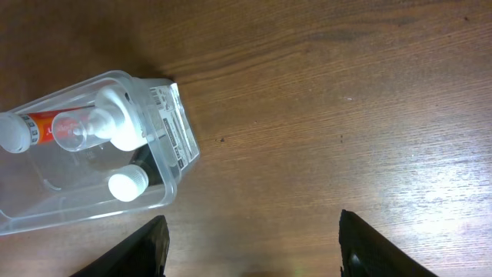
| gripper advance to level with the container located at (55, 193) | 10.3 inches |
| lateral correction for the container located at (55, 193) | left |
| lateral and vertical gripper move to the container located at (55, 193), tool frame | left 12.4 inches, then down 7.3 inches |
